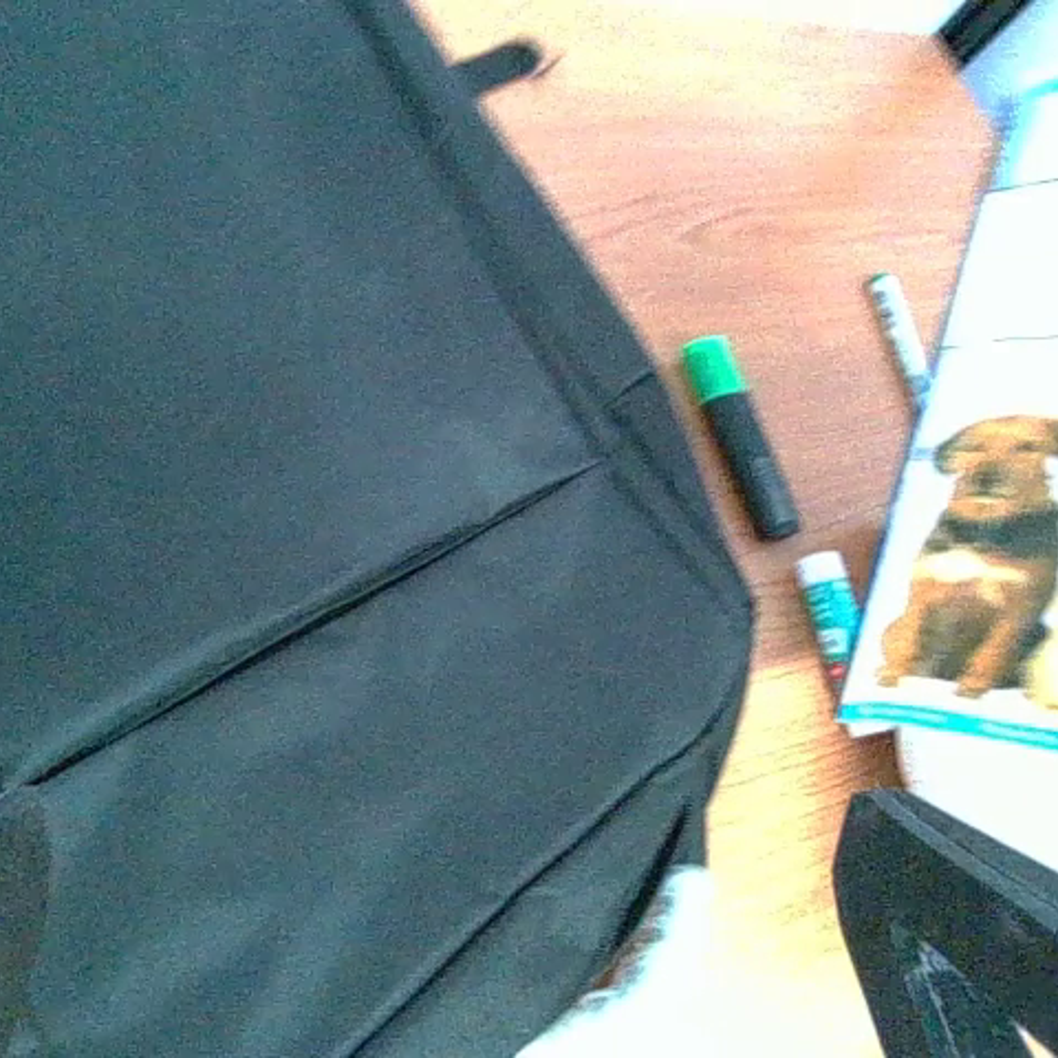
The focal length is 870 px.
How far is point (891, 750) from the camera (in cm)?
38.5
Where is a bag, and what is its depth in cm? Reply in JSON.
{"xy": [221, 483], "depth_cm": 27.5}
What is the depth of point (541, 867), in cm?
26.4
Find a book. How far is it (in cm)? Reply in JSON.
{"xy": [1006, 622], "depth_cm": 26.5}
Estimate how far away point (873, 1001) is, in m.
0.092
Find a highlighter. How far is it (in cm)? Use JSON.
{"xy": [713, 369], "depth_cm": 41.9}
